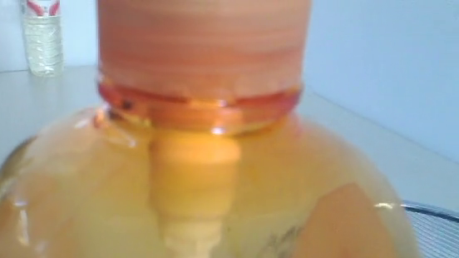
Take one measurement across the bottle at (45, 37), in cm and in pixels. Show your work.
Physical span ≈ 5.9 cm
Edge pixels: (25, 39), (61, 36)
Span in pixels = √((61 - 25)² + (39 - 36)²) = 36 px
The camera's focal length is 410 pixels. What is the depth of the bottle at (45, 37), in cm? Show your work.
Distance from the camera = focal length × physical span / span in pixels = 410 × 5.9 / 36 = 67.2 cm
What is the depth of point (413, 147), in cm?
57.7
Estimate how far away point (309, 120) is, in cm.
58.7
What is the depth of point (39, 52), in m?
0.719
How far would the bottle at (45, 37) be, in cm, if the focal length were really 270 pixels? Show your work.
Distance from the camera = focal length × physical span / span in pixels = 270 × 5.9 / 36 = 44.2 cm
